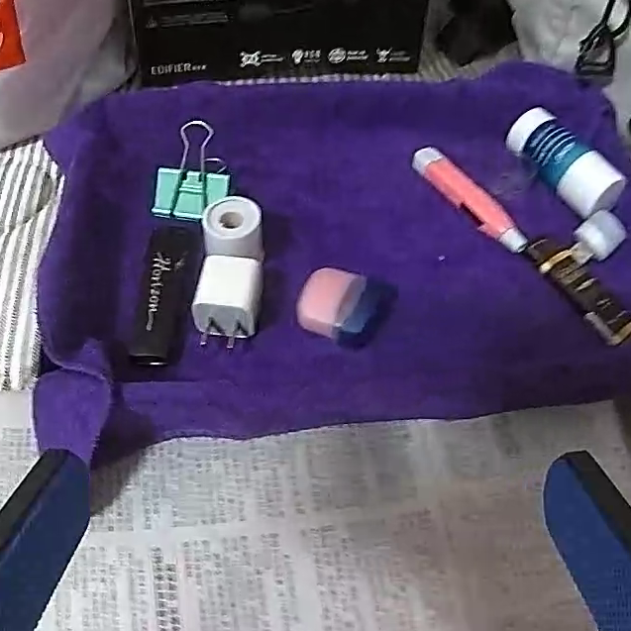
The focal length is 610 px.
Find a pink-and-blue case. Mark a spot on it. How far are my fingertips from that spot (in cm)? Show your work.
Where the fingertips would meet: pixel (315, 447), depth ≈ 13.1 cm
Pink-and-blue case: pixel (344, 303), depth ≈ 28.1 cm
Ahead = object depth - fingertip depth = 28.1 - 13.1 = 15.0 cm
Right of the fingertips ≈ 1.3 cm
Down from the fingertips ≈ -2.8 cm
Total distance = √(ahead² + right² + down²) = √(15.0² + 1.3² + (-2.8)²) = 15.3 cm
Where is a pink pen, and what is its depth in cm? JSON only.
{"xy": [467, 198], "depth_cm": 33.8}
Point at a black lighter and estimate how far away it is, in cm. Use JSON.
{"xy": [163, 308], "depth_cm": 28.4}
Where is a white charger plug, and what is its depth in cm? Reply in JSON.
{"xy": [228, 297], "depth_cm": 27.1}
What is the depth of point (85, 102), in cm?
39.2
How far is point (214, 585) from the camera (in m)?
0.220
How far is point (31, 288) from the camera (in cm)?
30.8
